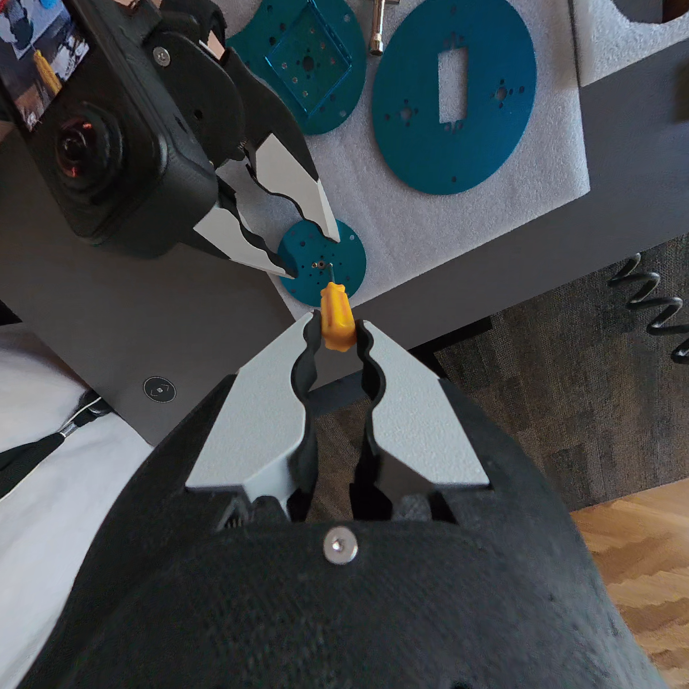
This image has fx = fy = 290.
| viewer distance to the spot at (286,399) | 0.086 metres. |
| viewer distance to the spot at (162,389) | 0.320 metres. |
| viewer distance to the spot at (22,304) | 0.275 metres. |
